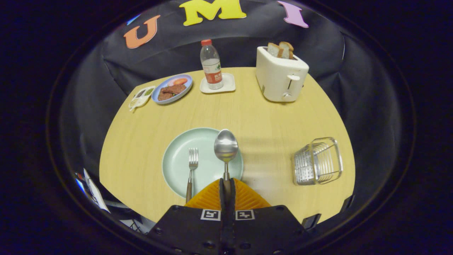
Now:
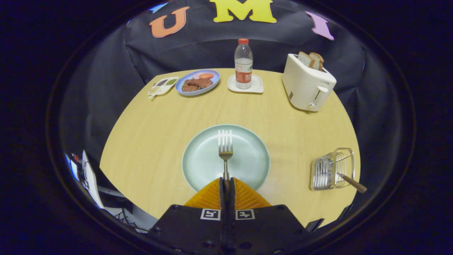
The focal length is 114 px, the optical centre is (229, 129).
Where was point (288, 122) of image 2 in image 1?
[263, 116]
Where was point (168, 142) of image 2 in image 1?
[151, 150]
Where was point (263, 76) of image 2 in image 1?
[236, 73]
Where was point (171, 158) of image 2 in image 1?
[155, 165]
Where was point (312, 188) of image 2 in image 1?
[296, 183]
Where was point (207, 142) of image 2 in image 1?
[182, 147]
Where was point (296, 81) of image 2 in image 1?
[265, 73]
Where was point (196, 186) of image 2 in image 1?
[178, 190]
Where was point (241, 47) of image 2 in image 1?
[205, 49]
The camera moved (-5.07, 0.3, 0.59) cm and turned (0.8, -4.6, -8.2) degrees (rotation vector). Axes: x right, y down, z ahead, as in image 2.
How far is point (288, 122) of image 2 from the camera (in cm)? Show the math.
Match in image 1: (263, 116)
Lens distortion: too large to triangulate
Depth ≈ 32.2 cm
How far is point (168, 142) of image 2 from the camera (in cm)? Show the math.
Match in image 1: (151, 150)
Lens distortion: too large to triangulate
Depth ≈ 30.7 cm
